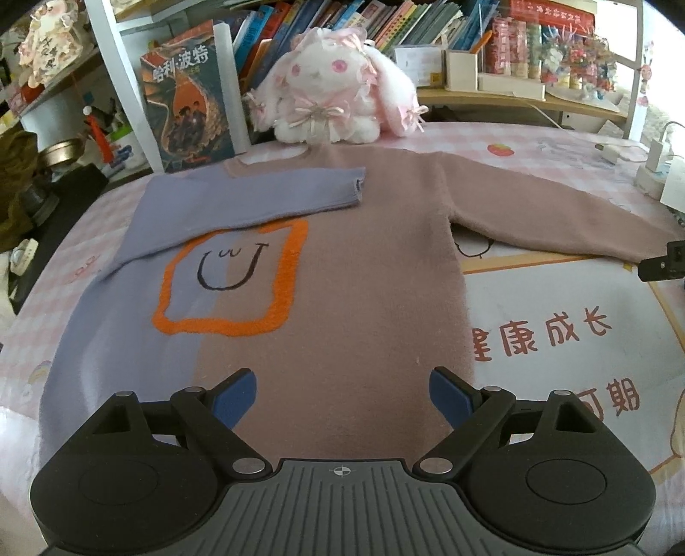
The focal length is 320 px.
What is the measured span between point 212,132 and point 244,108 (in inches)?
3.06

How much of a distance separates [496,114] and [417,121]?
0.21 m

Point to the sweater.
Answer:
(355, 273)

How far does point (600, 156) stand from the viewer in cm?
34.2

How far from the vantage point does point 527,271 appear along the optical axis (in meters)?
0.23

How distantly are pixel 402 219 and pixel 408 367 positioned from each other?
0.14 meters

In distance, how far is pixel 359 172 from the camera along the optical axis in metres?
0.33

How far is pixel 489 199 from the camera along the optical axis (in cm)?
28.2

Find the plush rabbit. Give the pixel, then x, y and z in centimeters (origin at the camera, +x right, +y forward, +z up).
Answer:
(338, 90), at (-0.7, 35.3, 26.5)

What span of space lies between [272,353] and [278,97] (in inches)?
15.06

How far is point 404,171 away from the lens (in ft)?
1.09

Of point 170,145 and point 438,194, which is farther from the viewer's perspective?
point 170,145

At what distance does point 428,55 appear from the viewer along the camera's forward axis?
0.41 m

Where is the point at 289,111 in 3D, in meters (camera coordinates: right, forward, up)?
(-0.077, 0.401, 0.264)

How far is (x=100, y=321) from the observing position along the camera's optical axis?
0.25 metres

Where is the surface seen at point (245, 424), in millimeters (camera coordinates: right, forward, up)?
(-60, 178, -79)

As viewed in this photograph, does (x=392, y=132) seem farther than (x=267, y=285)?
Yes

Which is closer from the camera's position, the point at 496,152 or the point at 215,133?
the point at 496,152

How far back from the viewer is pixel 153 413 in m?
0.08
